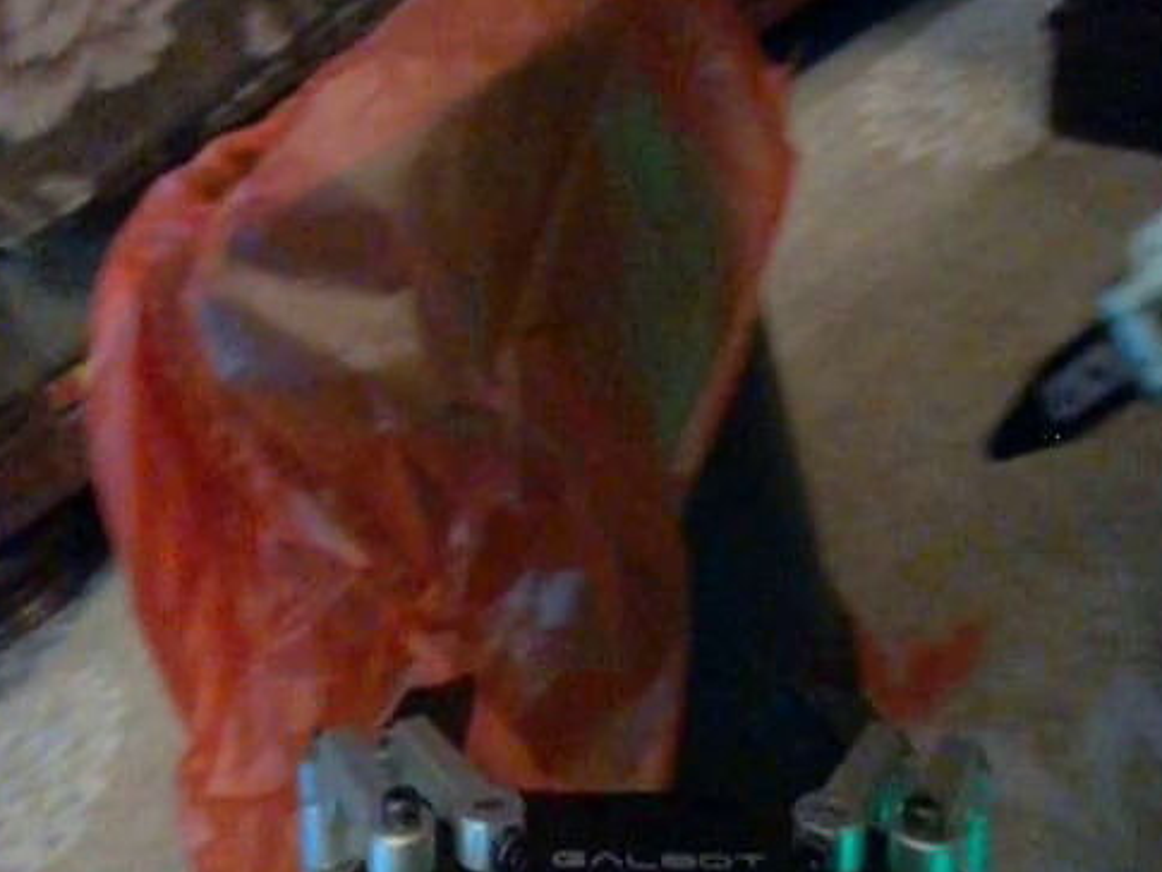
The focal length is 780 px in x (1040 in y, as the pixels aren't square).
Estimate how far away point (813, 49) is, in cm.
103.1
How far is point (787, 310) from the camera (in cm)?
62.6
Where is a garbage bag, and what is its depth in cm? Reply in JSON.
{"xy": [422, 341], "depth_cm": 20.6}
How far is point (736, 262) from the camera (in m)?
0.23
